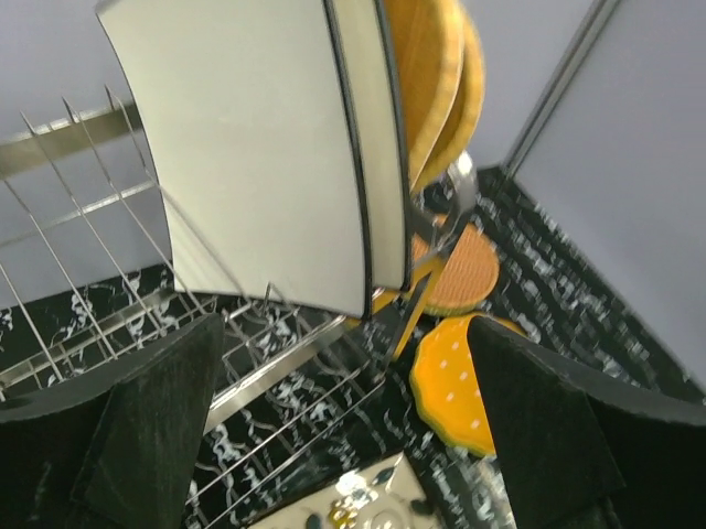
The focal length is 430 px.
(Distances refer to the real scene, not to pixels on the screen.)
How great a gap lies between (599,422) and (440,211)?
0.78m

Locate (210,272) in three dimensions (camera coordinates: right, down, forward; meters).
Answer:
(-0.108, 0.003, 0.320)

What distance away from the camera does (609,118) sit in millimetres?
716

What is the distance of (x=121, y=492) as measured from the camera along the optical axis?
0.08 m

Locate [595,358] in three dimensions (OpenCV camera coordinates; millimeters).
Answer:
(392, 147, 695)

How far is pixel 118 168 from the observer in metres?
0.51

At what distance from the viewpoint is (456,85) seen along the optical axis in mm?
204

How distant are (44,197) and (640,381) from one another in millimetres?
882

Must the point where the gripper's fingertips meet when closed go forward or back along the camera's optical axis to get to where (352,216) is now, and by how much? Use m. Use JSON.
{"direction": "forward", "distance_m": 0.052}

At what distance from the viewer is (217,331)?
13.5 cm

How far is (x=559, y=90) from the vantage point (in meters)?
0.77

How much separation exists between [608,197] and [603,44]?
25.2 centimetres

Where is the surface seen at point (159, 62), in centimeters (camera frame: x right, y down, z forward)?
(-13.0, -13.7, 28.3)

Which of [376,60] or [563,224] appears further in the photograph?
[563,224]

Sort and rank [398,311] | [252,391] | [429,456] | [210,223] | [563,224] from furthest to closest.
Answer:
[563,224], [398,311], [429,456], [210,223], [252,391]

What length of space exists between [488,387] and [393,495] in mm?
462

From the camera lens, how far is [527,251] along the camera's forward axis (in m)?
0.80

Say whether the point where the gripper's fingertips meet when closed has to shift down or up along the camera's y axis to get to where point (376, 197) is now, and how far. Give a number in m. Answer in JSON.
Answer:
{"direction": "up", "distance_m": 0.052}

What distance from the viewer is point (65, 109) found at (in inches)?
16.75

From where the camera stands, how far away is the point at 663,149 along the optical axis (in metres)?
0.66

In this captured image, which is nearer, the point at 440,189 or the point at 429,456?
the point at 429,456

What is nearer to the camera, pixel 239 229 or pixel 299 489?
pixel 239 229

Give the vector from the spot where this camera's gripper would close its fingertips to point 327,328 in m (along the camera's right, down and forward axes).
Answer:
(-0.014, 0.017, 0.108)

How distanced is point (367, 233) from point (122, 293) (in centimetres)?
57.2

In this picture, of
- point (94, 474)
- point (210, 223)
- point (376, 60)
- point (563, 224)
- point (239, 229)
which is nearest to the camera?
point (94, 474)

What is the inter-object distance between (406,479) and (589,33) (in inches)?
28.93

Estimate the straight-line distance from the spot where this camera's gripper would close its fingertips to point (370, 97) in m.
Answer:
0.10
